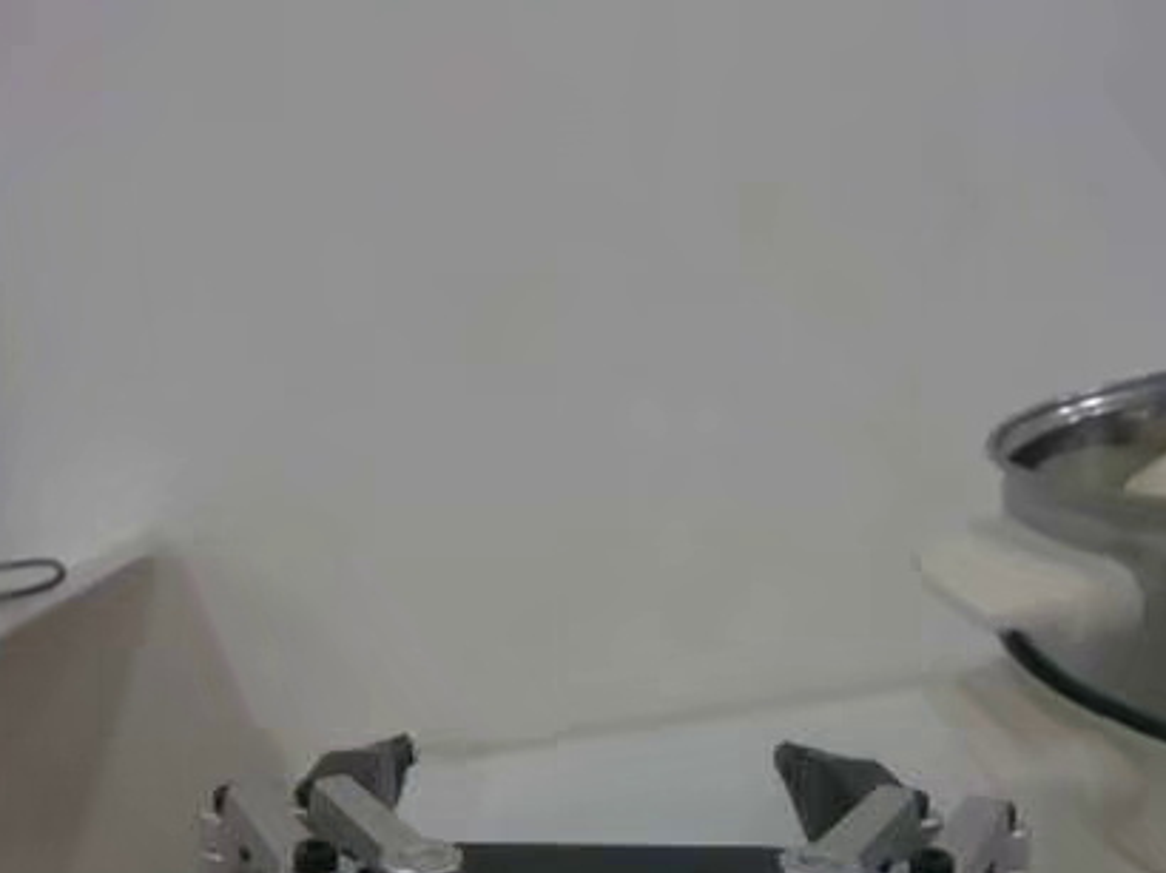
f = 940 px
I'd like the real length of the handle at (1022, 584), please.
0.070 m
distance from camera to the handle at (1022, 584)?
0.292 m
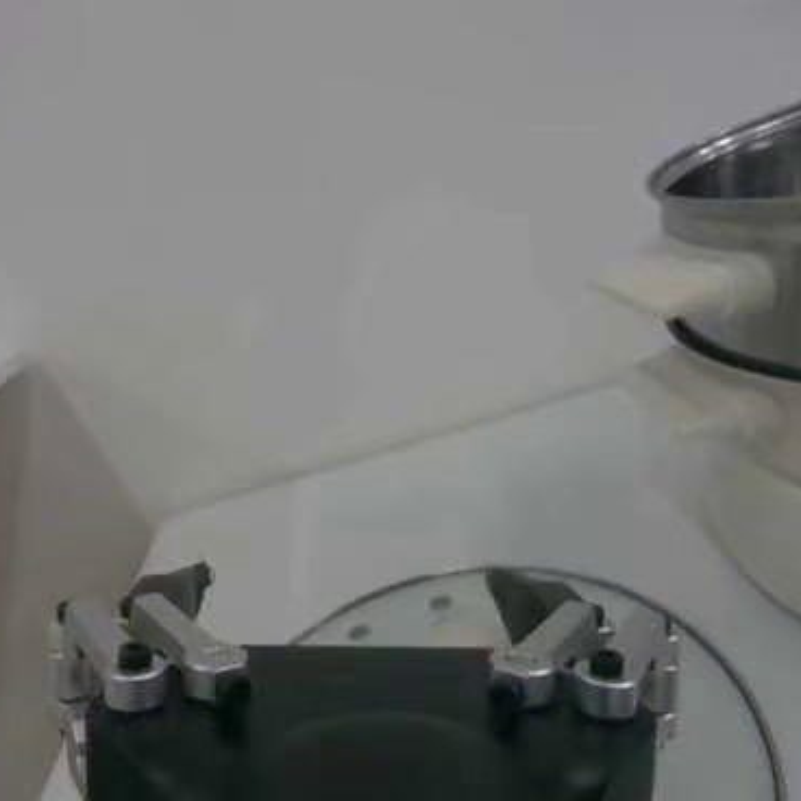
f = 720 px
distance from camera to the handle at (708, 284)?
0.291 m
